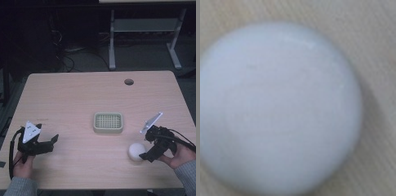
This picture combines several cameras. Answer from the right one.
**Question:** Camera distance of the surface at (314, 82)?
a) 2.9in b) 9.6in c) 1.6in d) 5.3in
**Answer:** d)

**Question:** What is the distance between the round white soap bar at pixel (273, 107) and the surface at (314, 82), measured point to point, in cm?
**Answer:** 1.6cm

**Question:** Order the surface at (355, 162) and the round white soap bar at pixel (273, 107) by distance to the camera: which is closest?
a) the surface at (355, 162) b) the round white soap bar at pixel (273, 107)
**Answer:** b)

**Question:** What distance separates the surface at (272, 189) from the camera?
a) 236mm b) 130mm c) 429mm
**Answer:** b)

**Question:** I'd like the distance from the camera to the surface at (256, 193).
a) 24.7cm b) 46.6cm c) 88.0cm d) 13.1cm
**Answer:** d)

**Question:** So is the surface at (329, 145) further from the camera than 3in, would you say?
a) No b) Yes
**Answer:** b)

